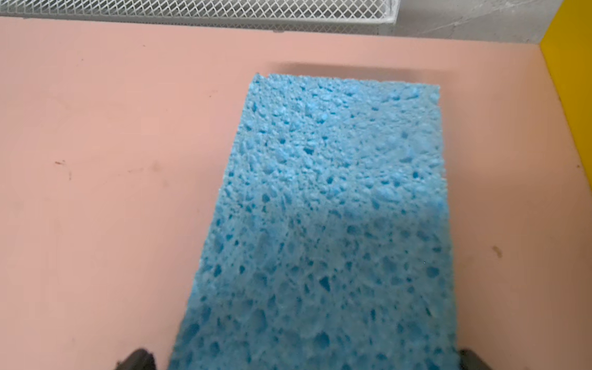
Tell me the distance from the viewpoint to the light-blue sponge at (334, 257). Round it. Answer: 10 cm.
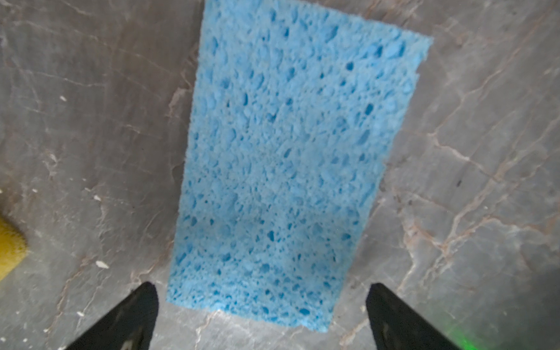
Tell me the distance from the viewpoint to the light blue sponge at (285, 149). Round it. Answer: 8 cm.
